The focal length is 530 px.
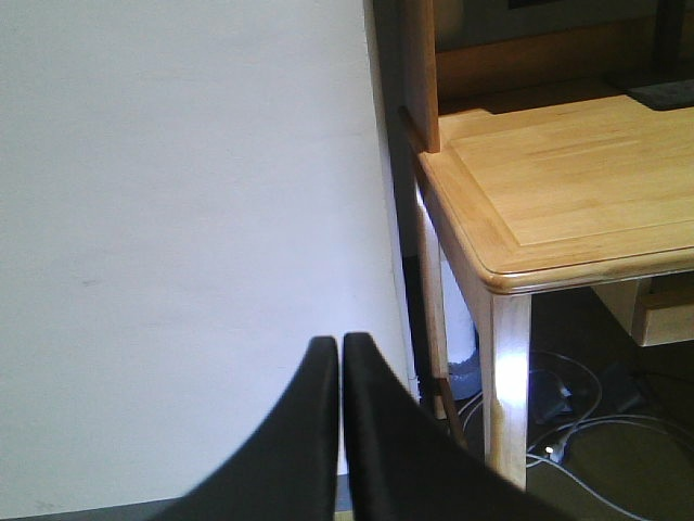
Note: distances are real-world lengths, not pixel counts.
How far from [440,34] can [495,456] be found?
2.081 feet

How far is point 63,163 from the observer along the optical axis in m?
0.707

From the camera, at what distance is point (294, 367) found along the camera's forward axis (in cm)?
90.0

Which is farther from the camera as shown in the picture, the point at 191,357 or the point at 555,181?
the point at 191,357

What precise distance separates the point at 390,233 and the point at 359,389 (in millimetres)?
703

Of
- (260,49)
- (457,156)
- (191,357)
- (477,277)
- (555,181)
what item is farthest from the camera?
(191,357)

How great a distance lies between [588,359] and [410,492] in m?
1.511

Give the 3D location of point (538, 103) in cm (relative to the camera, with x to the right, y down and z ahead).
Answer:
(30.9, -20.4, 82.7)

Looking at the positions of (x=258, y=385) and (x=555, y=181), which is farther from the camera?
(x=258, y=385)

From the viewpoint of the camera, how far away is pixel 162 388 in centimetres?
90.8

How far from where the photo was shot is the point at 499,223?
54.4cm

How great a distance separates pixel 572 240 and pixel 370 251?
342 mm

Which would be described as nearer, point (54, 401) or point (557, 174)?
point (557, 174)

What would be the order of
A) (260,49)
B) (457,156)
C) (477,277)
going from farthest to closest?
(457,156), (260,49), (477,277)

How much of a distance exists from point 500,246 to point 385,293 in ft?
1.139

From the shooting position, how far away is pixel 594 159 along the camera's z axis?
63.4 cm

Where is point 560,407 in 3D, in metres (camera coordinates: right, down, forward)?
(0.526, 0.400, 1.274)

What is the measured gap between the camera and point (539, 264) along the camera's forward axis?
47.6 centimetres

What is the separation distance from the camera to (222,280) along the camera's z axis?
810 mm

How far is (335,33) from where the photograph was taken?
2.113 ft

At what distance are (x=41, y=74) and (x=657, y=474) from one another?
1.311m

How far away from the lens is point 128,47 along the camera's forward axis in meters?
0.640

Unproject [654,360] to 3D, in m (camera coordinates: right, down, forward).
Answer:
(0.800, 0.311, 1.366)
